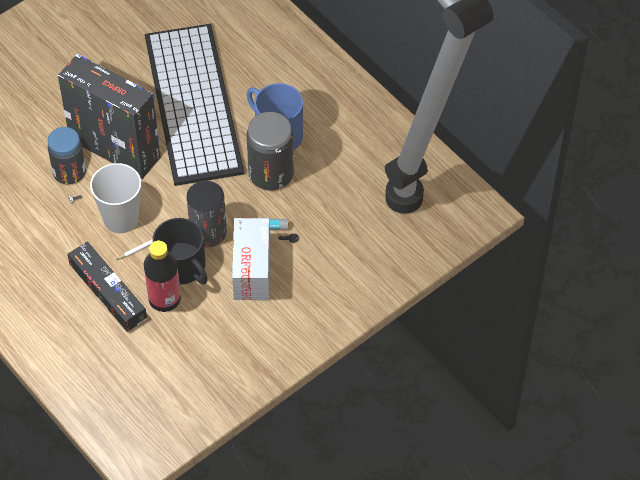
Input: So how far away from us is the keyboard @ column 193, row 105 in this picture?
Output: About 3.54 m
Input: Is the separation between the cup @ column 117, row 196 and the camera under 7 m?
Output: Yes
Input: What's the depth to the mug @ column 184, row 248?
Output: About 3.37 m
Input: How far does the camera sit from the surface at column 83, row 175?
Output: About 3.45 m
